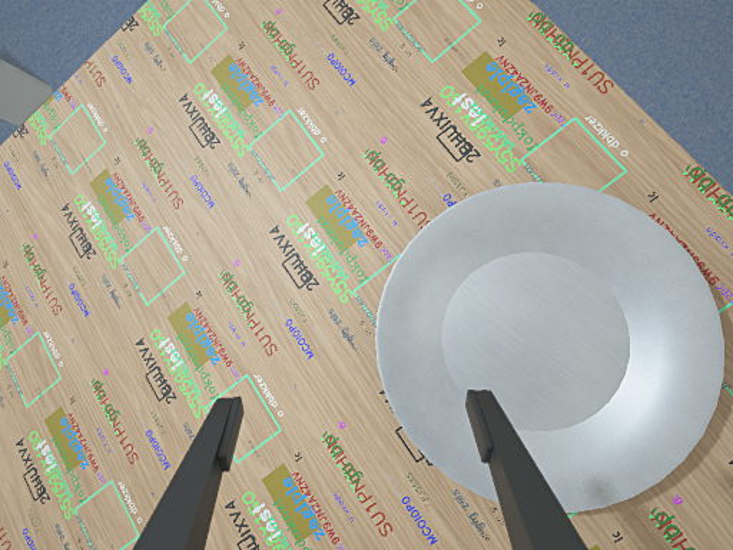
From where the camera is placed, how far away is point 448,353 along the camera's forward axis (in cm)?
34.4

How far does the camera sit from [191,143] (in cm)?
43.0

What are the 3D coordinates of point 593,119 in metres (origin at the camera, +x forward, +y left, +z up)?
(0.339, -0.171, 0.117)

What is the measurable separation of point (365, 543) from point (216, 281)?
0.251 metres

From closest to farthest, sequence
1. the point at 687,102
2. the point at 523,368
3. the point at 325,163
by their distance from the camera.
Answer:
1. the point at 523,368
2. the point at 325,163
3. the point at 687,102

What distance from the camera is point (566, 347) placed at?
0.324 m

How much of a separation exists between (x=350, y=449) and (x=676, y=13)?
139.4 cm

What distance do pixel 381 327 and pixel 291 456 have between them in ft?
0.447

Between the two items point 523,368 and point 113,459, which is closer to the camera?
point 523,368

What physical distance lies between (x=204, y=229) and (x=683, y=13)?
136.3 cm

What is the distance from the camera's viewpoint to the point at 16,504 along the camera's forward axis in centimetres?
43.9

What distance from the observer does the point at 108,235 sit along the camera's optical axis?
1.456ft

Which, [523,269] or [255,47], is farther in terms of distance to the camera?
[255,47]

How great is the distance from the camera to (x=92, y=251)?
1.466 ft

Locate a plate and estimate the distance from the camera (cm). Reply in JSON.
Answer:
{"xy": [553, 340], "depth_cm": 32.6}

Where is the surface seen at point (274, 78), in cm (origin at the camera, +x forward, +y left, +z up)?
(41.4, 8.5, 18.1)

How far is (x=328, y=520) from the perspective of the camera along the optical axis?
14.14 inches

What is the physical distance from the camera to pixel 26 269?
46.6cm
